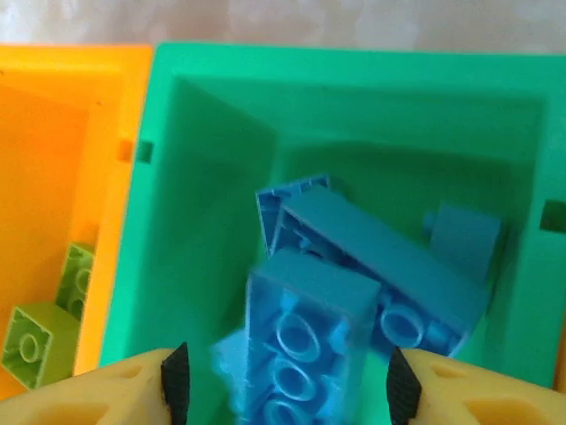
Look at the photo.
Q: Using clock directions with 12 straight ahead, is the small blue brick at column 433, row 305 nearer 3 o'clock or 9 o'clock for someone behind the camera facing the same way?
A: 3 o'clock
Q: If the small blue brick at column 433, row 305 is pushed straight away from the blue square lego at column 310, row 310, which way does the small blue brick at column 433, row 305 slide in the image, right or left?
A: Right
